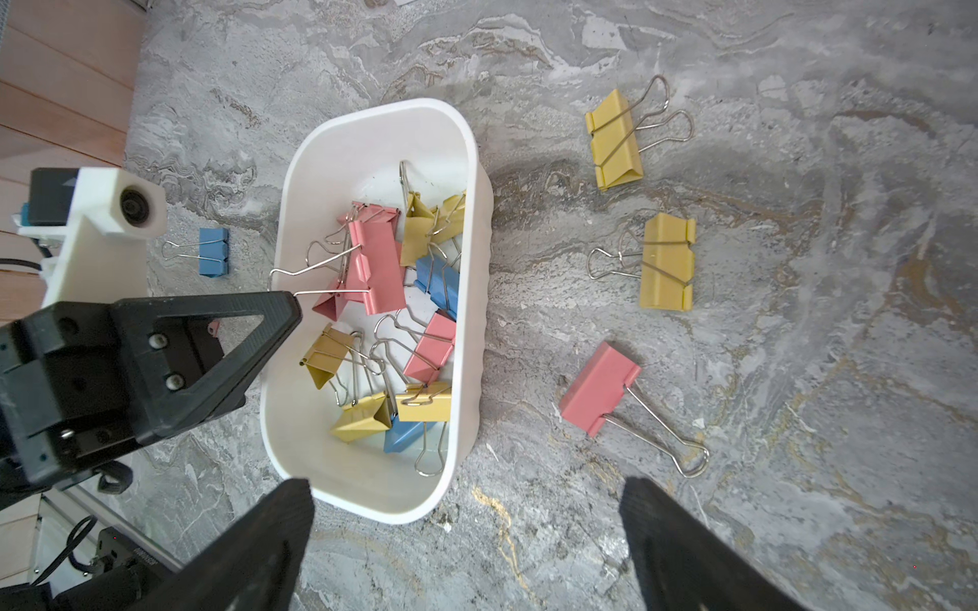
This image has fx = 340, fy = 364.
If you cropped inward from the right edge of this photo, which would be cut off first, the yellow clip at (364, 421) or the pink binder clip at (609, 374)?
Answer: the pink binder clip
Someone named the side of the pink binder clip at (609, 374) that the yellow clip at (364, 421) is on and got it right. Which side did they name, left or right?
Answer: left
